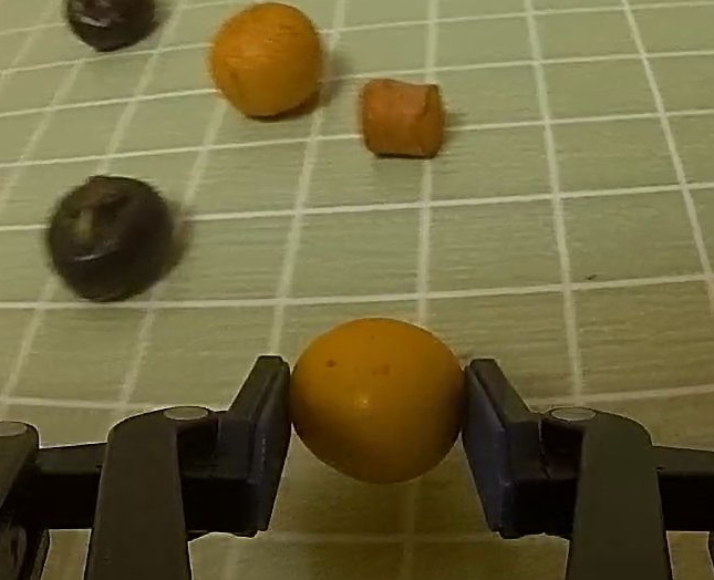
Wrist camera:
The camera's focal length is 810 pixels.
camera depth of the orange fruit seen at (376,397) (inches): 5.1
closest to lens, pixel (9,90) or pixel (672,37): pixel (672,37)
estimated depth of pixel (638,557) (inches): 2.7
nearer the camera, pixel (197,501) or pixel (337,190): pixel (197,501)
